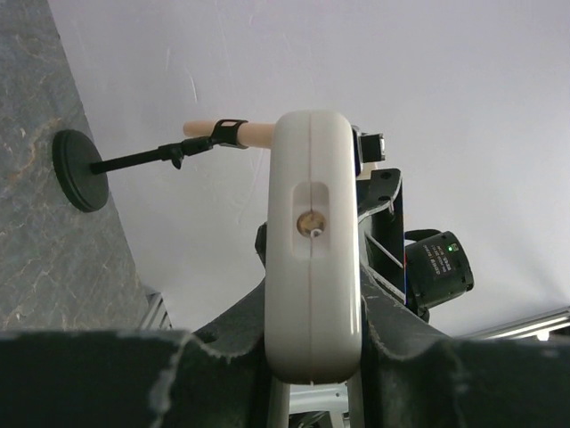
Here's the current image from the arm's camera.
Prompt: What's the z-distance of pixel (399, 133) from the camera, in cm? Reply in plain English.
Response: 75 centimeters from the camera.

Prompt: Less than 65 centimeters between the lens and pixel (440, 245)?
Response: Yes.

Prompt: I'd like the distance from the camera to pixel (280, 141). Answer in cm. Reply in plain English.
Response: The depth is 8 centimeters.

